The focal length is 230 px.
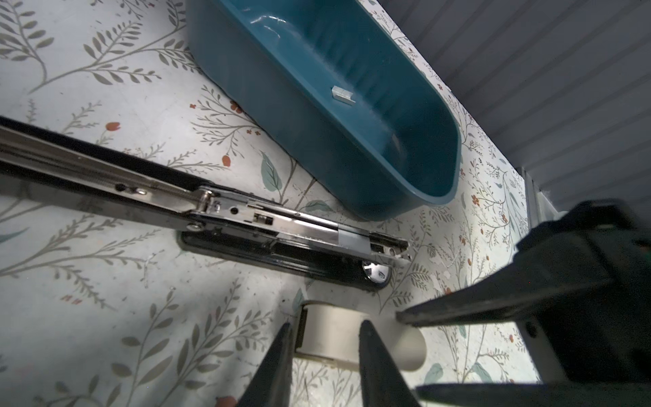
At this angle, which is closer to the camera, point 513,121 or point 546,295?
point 546,295

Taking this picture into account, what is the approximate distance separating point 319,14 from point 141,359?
0.301 meters

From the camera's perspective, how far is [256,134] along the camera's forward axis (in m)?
0.182

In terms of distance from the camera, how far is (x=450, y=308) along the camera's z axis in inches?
4.02

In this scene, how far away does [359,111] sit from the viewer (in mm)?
269

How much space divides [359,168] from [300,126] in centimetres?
4.8

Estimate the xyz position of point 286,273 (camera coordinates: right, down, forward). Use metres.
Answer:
(-0.026, 0.043, 0.149)

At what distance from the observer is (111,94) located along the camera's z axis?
0.137 metres

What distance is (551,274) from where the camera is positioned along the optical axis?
0.301ft

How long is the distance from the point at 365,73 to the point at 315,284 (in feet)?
0.727

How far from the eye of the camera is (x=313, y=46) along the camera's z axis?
0.261 m

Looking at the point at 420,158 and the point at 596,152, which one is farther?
the point at 596,152

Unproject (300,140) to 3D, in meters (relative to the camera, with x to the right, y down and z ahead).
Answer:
(-0.018, -0.042, 0.167)

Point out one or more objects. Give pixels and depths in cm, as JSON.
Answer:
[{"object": "white stapler", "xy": [331, 338], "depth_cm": 11.4}, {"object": "blue tub", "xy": [253, 105], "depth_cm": 16.6}, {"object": "floral table", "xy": [105, 317], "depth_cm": 10.0}]

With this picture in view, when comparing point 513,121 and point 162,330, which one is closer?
point 162,330

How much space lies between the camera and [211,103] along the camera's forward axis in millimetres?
171

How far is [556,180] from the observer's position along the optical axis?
53.8 centimetres

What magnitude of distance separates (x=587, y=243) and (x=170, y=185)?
7.18 inches
